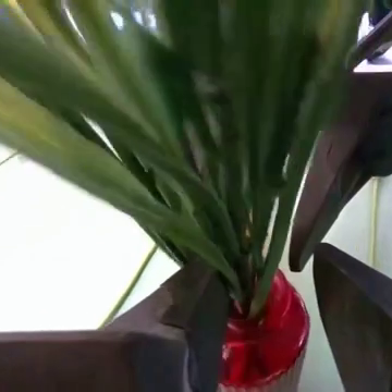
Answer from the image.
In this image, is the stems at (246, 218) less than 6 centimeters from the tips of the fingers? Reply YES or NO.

YES

